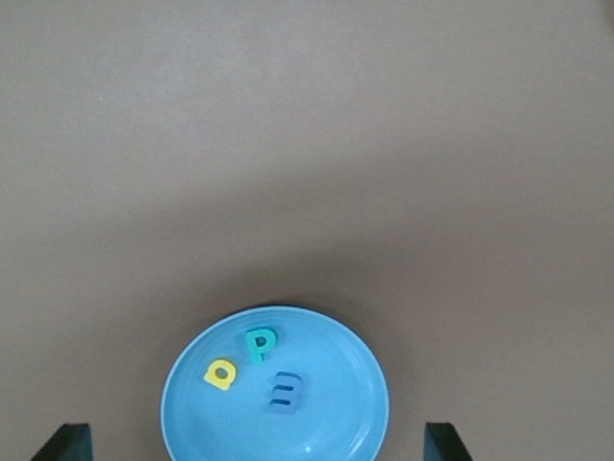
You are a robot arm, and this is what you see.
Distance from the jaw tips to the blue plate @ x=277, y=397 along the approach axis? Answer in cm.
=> 33.2
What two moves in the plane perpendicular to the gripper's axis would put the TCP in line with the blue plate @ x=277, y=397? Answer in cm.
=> 0.7 left and 12.4 down
